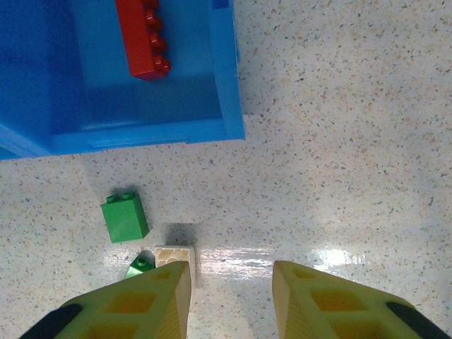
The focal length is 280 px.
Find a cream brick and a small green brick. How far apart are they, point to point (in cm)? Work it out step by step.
Cream brick: at (174, 256), depth ≈ 24.3 cm
Small green brick: at (125, 217), depth ≈ 24.8 cm
Gap in the image plane ≈ 5.5 cm
Depth gap = 24.8 - 24.3 = 0.5 cm
Straight-line distance = √(gap in the image plane² + depth gap²) = √(5.5² + 0.5²) = 5.5 cm
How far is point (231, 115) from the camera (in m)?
0.162
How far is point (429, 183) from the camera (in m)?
0.231
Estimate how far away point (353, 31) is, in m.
0.215
